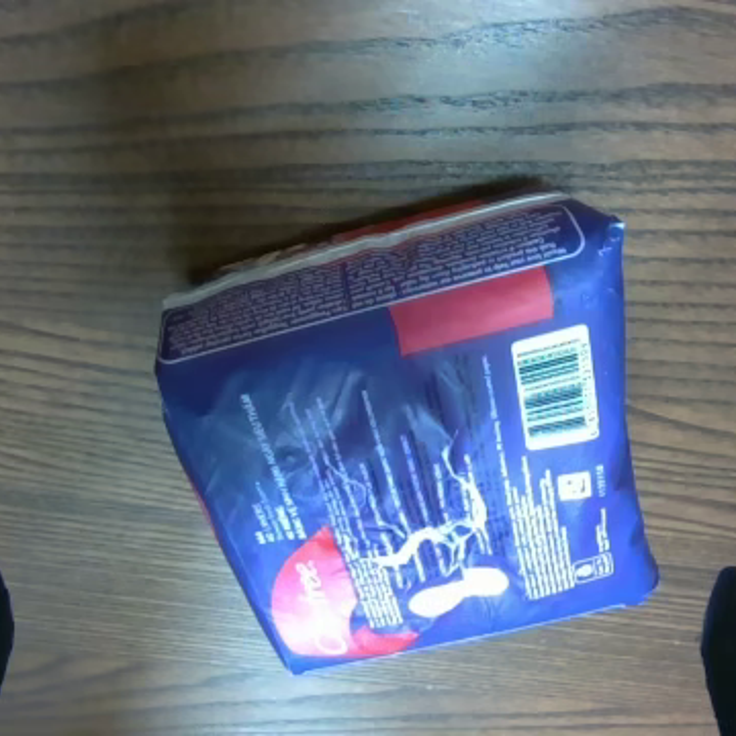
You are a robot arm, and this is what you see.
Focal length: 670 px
Question: Which half, top or bottom, does the barcode occupy after the frame is given a three-quarter turn anticlockwise?
Answer: bottom

Question: If the arm must grab whichever item is horizontally nearer the right edge of the image, which does it take, the barcode or the pack?
Answer: the barcode

